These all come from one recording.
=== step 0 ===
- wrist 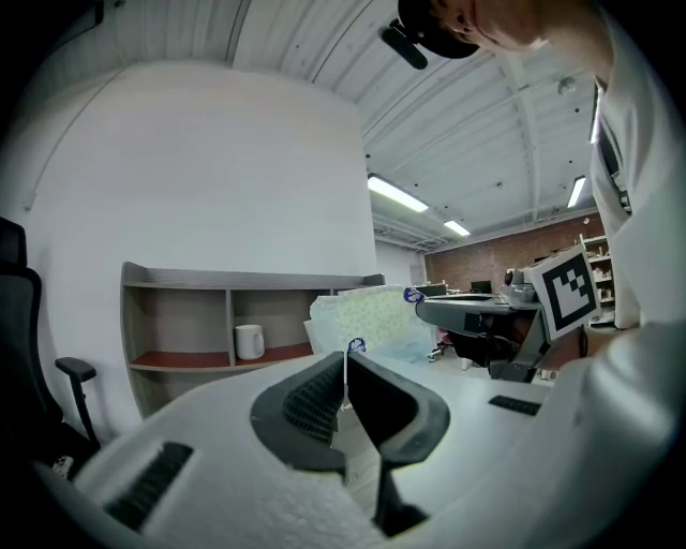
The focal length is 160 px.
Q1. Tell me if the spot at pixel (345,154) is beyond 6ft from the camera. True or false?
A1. False

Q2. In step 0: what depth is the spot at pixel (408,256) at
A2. ~15.5ft

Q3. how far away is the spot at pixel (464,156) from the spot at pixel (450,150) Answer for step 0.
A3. ~0.8ft

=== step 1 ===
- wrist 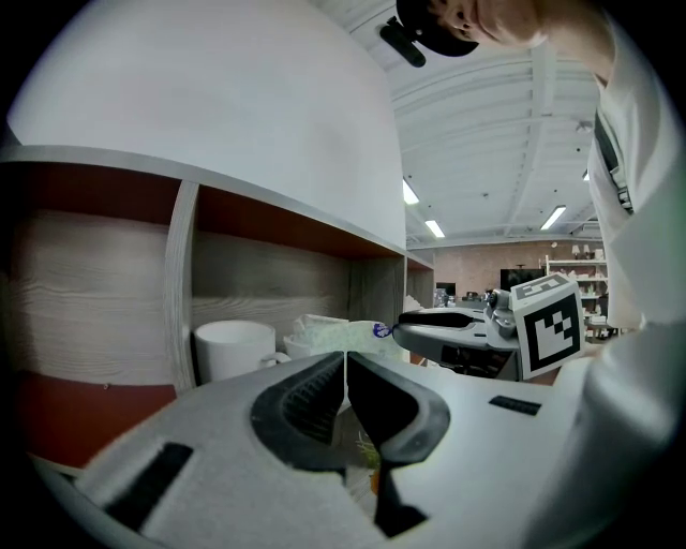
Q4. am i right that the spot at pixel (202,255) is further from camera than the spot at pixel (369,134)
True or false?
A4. False

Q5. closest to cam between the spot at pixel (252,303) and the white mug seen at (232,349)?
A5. The white mug seen at (232,349)

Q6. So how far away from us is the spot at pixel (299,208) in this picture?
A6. ~0.4ft

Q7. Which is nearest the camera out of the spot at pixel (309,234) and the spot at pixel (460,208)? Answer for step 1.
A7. The spot at pixel (309,234)

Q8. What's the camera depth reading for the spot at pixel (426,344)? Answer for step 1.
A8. ~0.5ft

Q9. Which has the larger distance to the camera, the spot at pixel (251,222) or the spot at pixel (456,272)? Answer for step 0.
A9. The spot at pixel (456,272)

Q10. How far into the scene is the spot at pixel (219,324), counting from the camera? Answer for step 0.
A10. ~1.4ft

